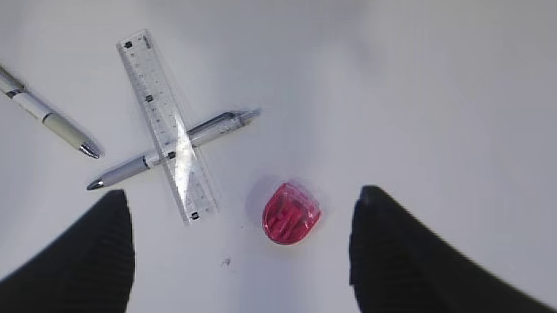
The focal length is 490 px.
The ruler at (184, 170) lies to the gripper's left.
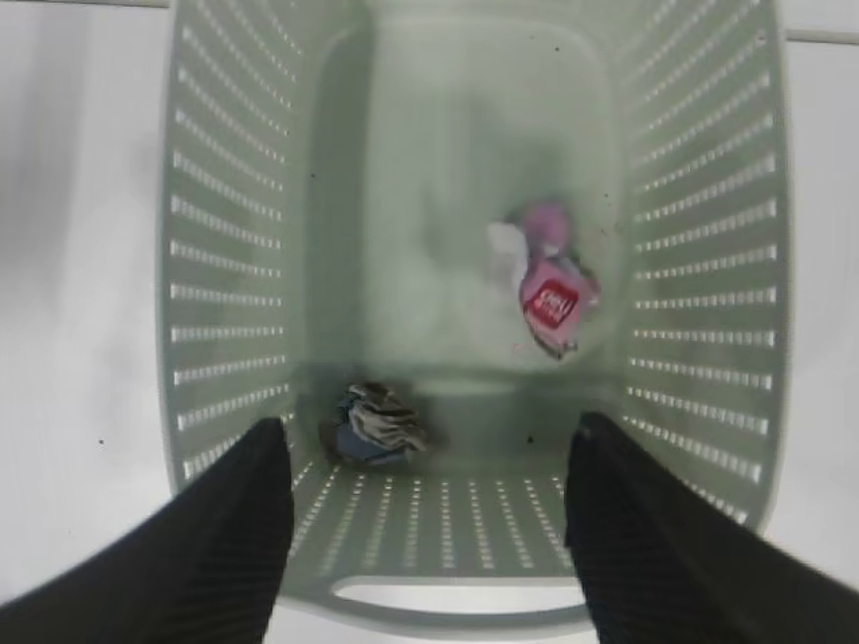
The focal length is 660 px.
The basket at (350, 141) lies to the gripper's left.
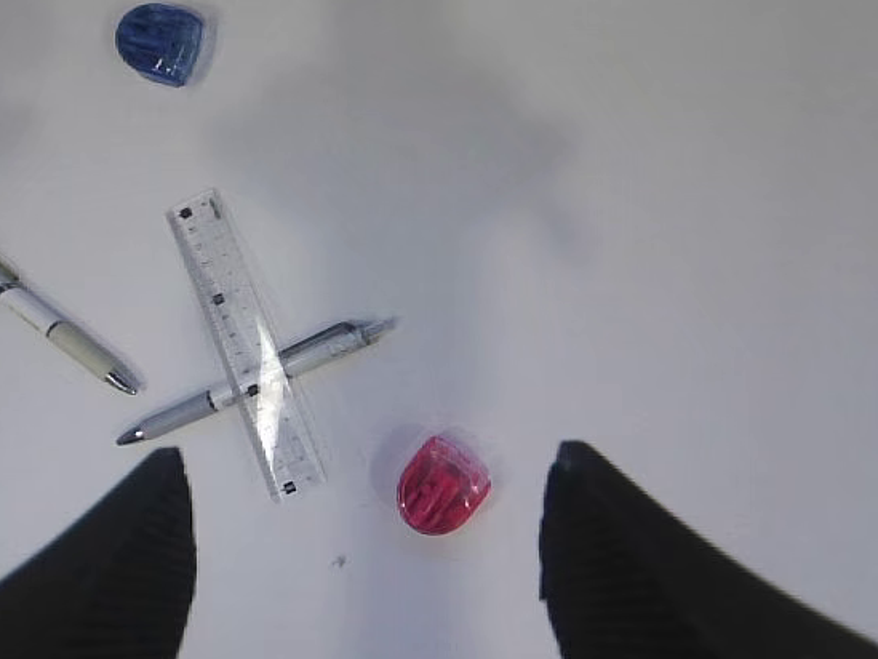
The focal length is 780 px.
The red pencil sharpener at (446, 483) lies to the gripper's right.
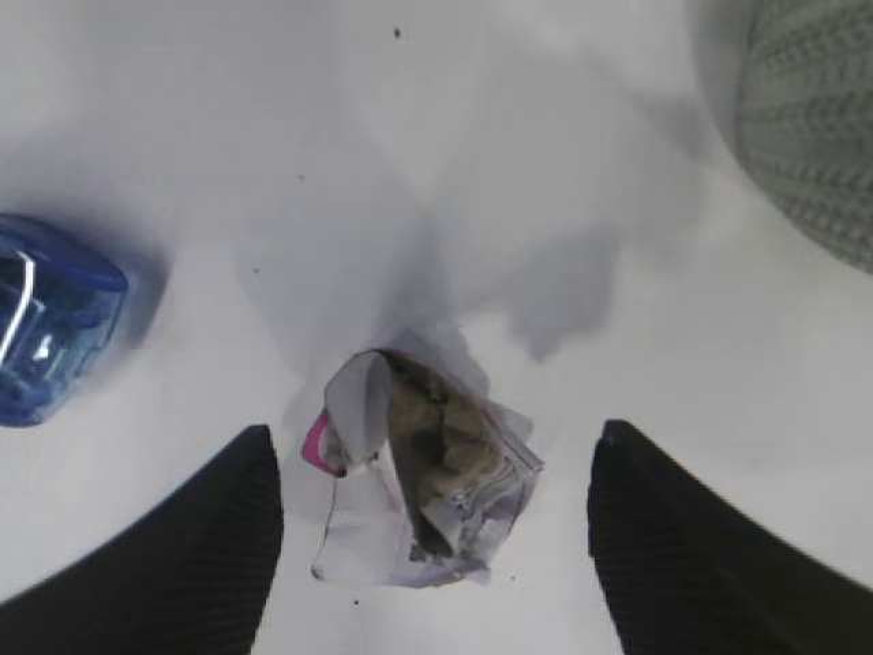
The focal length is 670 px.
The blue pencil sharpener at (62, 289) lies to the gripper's left.
